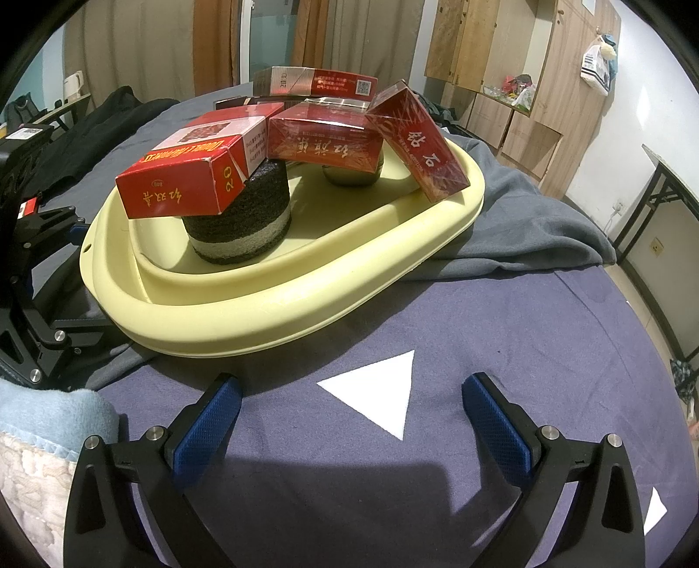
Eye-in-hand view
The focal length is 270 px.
**Distance to the spot at pixel column 339, row 61 exceeds distance to the spot at pixel column 292, row 350 by how much? (in centimeters)**
It's 145.4 centimeters farther away.

**Let me know the depth of the spot at pixel column 441, row 415. (in centimeters)**
About 11.6 centimeters from the camera.

**Tell me the distance from the viewpoint to the spot at pixel column 285, row 276. (in centimeters)**
Somewhere near 11.7 centimeters.

**Estimate how far from the lens the spot at pixel column 328, row 222 is. (in centimeters)**
Maybe 18.3 centimeters.

**What's the range from the camera to the spot at pixel column 365, row 445? (in centimeters)**
I'd say 10.5 centimeters.

**Give me the depth of the spot at pixel column 558, row 166. (in centimeters)**
The camera is 126.7 centimeters from the spot at pixel column 558, row 166.

**Distance of the spot at pixel column 292, row 350 relative to the spot at pixel column 328, row 222? (in centimeters)**
9.4 centimeters or so.

